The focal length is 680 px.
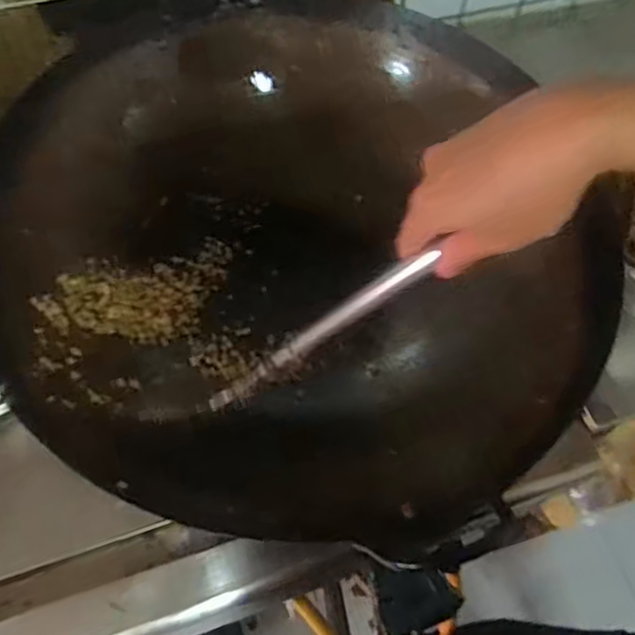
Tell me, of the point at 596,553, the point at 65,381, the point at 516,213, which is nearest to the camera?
the point at 516,213

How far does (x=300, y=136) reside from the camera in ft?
2.561

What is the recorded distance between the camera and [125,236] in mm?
731

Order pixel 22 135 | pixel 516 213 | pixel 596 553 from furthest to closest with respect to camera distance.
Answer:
pixel 596 553
pixel 22 135
pixel 516 213

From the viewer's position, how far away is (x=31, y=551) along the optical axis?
0.782m

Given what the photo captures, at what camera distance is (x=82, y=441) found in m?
0.531

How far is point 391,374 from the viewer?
0.687 metres

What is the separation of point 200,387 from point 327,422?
0.414 ft

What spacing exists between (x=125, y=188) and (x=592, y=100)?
0.565m

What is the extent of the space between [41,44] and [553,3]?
72.1 cm

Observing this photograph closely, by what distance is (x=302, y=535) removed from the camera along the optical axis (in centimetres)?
49.6

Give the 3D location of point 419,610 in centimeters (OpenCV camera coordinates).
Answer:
(10.0, 28.2, 68.1)

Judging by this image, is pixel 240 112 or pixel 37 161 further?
pixel 240 112

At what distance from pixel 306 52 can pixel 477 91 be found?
19.8 centimetres

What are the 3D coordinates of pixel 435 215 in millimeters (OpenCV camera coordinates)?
(58, -50, 328)

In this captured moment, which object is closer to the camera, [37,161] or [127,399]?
[127,399]

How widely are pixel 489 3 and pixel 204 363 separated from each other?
2.205ft

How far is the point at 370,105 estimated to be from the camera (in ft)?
2.509

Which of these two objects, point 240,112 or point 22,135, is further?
point 240,112

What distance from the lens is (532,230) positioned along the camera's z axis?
1.011 ft

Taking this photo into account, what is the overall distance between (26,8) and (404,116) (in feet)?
1.386

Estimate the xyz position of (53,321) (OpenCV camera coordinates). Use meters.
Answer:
(-0.238, 0.002, 0.616)

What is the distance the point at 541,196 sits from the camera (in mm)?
291
